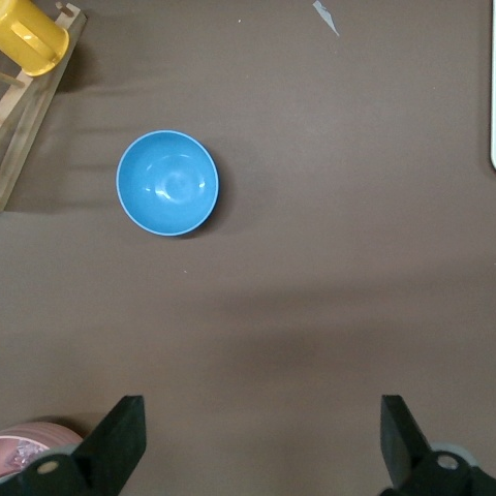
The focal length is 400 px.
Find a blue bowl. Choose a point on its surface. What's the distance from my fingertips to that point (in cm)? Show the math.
Where the fingertips would meet: pixel (264, 403), depth ≈ 16.4 cm
Blue bowl: pixel (167, 181), depth ≈ 55.2 cm
Forward = object depth − fingertip depth = 55.2 − 16.4 = 38.8 cm
Right of the fingertips ≈ -15.8 cm
Down from the fingertips ≈ -16.1 cm
Total distance = √(forward² + right² + down²) = √(38.8² + (-15.8)² + (-16.1)²) = 44.9 cm
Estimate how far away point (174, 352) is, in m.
0.60
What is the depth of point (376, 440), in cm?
59.8
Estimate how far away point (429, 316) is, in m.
0.57
